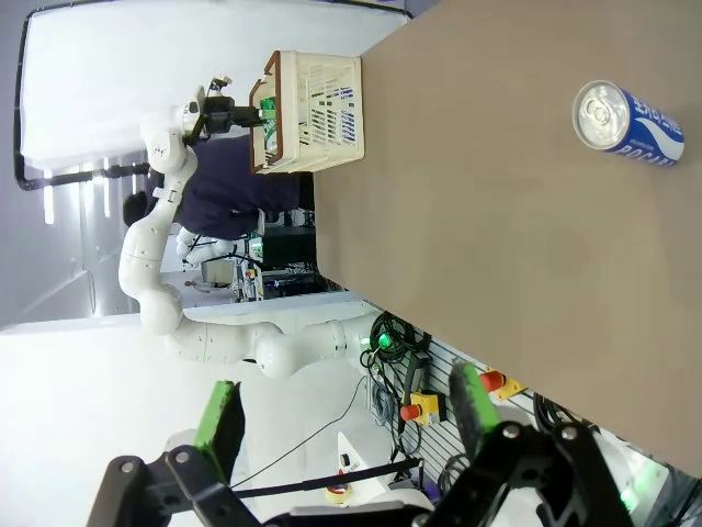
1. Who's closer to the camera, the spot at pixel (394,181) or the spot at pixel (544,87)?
spot at pixel (544,87)
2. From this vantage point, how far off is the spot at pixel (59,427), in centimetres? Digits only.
165.0
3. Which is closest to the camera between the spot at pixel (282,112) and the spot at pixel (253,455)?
spot at pixel (282,112)
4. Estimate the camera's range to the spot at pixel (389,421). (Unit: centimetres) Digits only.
116.0
